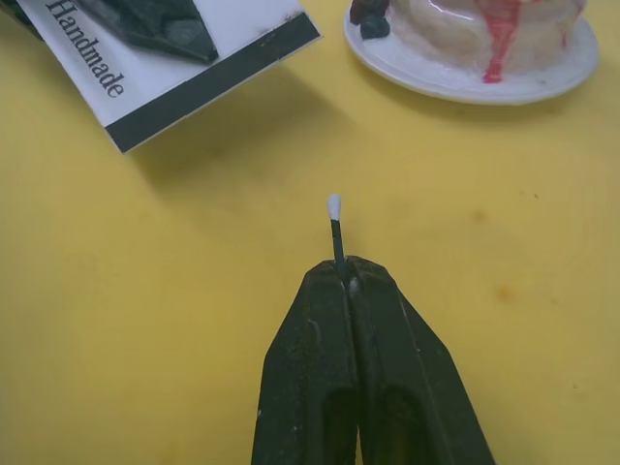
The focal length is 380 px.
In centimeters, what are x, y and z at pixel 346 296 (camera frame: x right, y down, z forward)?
(0.8, 1.3, 7.8)

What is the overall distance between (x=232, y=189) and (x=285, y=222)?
1.03 inches

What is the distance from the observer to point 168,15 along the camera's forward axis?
13.3 centimetres

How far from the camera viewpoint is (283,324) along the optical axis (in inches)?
2.90

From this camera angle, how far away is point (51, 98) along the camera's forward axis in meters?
0.181

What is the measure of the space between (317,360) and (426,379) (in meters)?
0.018

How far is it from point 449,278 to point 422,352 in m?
0.065

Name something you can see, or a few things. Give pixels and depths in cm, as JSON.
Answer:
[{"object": "match", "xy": [335, 224], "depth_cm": 12.6}]

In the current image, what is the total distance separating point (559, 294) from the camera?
121mm

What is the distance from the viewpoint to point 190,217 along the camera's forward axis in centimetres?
13.9

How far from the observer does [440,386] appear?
0.061 meters

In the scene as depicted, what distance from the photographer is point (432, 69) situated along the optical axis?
169 mm

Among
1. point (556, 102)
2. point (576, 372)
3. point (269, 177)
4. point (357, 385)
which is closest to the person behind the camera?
point (357, 385)

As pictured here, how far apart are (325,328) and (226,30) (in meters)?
0.117

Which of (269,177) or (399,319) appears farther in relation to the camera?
(269,177)

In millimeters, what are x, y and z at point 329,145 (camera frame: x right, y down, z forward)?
(9, -37, 161)

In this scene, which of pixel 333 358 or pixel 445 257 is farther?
pixel 445 257

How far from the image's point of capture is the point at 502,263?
0.128 m
